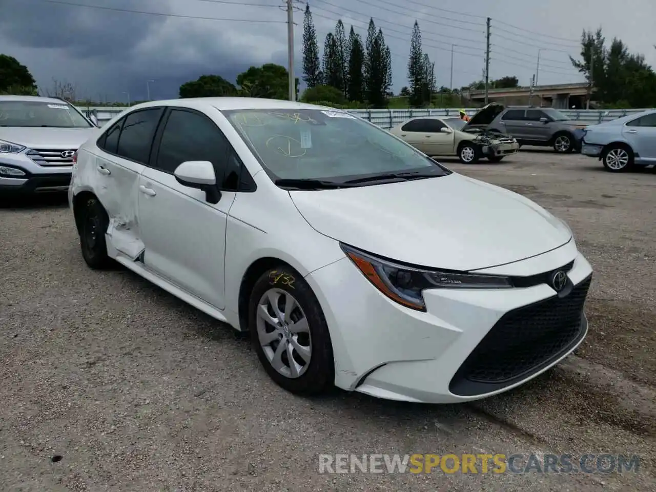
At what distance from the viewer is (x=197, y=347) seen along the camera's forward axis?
3.66 meters

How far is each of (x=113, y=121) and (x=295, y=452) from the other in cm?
352

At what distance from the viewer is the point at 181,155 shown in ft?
12.7

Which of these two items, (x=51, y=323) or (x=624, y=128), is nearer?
(x=51, y=323)

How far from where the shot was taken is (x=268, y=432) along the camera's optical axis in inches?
108

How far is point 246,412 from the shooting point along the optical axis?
291cm

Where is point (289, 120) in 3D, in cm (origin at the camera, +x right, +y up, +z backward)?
(-26, 85, -385)

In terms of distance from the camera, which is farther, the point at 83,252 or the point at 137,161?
the point at 83,252

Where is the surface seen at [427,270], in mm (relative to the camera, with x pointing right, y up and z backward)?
(440, -108, -2520)

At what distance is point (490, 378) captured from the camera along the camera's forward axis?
2.63 m

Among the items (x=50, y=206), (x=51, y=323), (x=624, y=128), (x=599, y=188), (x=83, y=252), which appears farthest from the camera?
(x=624, y=128)

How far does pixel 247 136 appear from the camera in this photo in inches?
138

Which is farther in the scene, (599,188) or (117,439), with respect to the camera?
(599,188)

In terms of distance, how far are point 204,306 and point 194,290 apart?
0.14 meters

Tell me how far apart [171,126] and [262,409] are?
220 centimetres

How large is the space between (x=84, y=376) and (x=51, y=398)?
0.26 m

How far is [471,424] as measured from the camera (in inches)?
111

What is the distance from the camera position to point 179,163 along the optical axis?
3.83 meters

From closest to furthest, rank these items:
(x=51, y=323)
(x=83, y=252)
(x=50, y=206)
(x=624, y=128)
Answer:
1. (x=51, y=323)
2. (x=83, y=252)
3. (x=50, y=206)
4. (x=624, y=128)

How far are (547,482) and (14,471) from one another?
2273 mm

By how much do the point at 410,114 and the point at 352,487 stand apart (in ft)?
104

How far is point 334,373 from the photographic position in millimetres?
2760

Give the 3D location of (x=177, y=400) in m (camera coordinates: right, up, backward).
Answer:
(-0.81, -0.82, -3.03)
